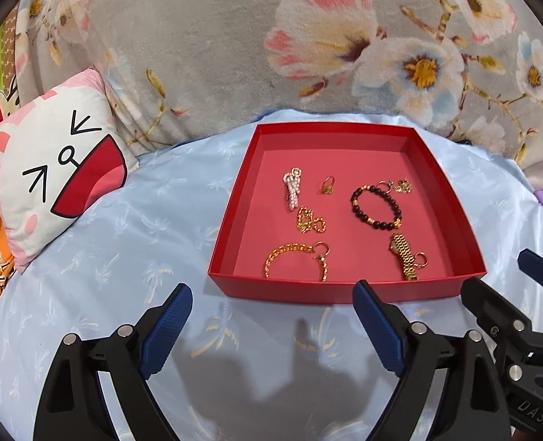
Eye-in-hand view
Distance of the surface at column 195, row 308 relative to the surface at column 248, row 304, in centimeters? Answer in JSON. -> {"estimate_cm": 5.1}
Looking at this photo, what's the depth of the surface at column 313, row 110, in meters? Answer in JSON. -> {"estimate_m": 0.362}
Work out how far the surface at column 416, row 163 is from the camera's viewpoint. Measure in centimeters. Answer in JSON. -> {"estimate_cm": 26.9}
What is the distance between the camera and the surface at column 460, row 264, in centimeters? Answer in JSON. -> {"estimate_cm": 16.4}
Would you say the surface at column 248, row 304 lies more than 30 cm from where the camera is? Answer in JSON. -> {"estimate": false}
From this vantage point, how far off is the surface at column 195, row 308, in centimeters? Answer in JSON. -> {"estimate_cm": 18.9}
